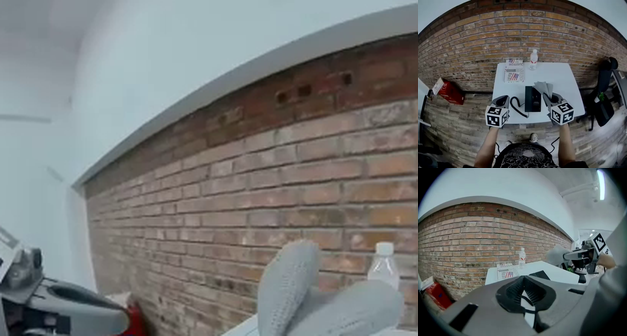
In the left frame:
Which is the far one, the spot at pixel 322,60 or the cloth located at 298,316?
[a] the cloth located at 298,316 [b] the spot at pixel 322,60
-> [b] the spot at pixel 322,60
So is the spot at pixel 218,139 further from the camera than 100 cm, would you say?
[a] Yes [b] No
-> [b] No
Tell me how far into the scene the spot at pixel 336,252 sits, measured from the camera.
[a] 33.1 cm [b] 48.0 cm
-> [b] 48.0 cm
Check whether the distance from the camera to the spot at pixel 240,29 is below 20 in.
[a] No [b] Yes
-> [a] No
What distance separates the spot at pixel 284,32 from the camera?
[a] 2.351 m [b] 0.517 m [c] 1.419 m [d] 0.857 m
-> [b] 0.517 m
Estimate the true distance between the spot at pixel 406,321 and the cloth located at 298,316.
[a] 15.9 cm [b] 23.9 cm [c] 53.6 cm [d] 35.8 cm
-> [c] 53.6 cm
